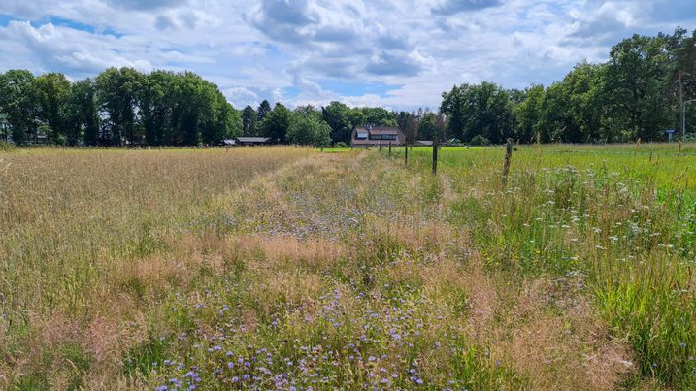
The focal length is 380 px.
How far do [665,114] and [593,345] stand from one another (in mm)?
67167

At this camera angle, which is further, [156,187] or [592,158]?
[592,158]

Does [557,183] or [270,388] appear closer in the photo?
[270,388]

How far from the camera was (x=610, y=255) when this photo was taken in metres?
4.30

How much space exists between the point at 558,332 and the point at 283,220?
5.35 meters

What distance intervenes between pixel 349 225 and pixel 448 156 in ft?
67.5

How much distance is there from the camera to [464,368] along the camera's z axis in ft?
9.07

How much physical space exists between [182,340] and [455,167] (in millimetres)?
13985

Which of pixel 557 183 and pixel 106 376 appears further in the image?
pixel 557 183

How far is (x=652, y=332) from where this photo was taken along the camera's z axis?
3.07 metres

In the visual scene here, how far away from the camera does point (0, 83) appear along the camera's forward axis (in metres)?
66.8

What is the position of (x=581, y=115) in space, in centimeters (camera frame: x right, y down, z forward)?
(3815, -1298, 6369)

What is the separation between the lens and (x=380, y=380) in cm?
261

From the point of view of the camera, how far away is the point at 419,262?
484cm

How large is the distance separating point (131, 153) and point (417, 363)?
28.5m

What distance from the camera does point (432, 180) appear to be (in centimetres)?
1152

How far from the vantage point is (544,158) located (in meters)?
10.5

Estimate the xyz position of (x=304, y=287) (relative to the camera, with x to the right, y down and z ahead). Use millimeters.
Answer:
(-476, 1002, 4139)

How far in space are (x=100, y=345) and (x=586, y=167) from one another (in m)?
10.7

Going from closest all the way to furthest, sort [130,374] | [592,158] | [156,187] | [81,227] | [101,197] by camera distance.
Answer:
[130,374] < [81,227] < [101,197] < [156,187] < [592,158]

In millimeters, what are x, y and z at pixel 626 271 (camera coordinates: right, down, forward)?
(2820, 769, 3957)

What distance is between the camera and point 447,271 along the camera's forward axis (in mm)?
4320

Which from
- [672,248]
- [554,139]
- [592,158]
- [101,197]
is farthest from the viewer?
[592,158]
